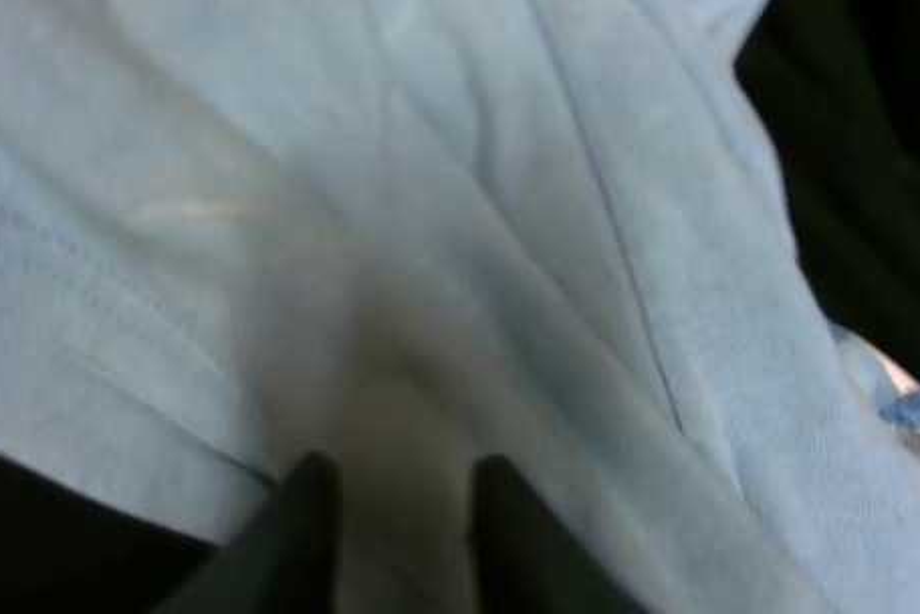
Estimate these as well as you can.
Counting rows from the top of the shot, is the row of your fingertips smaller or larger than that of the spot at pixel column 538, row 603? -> smaller
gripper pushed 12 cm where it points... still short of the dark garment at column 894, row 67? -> no
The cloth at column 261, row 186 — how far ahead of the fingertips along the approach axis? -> 5.0 cm
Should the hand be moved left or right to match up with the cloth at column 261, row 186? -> left
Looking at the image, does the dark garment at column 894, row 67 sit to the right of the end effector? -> yes
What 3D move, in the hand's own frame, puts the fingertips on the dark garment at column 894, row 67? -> 11.1 cm right, 4.7 cm up and 8.0 cm forward
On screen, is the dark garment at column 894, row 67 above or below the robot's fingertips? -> above
